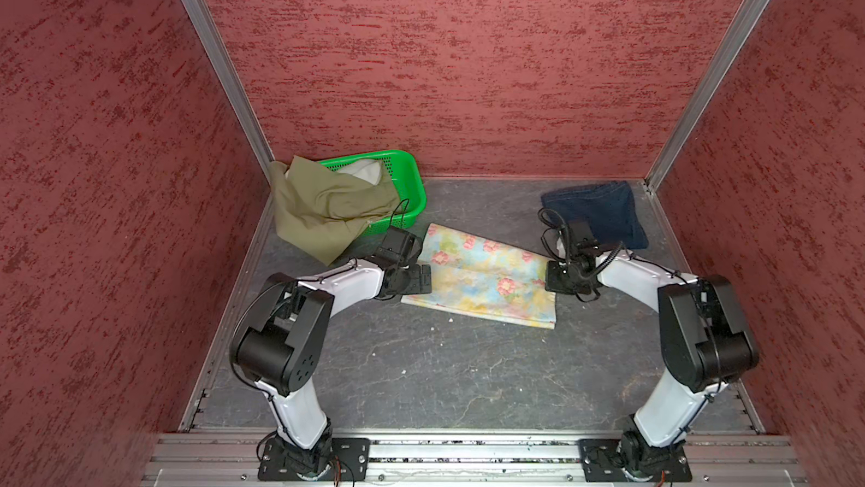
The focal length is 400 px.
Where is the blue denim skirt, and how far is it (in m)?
(614, 214), 1.110 m
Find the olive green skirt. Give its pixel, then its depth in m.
(321, 210), 1.141 m
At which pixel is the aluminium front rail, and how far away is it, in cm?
(399, 458), 76.6 cm
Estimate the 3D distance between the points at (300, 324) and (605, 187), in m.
0.933
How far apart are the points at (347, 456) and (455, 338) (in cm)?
31.8
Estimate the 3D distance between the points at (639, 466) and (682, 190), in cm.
76.7
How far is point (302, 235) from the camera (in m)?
0.969
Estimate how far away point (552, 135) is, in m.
1.140
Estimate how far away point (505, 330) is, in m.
0.932
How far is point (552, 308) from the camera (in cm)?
94.9
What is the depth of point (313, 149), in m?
1.194
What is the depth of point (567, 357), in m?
0.889
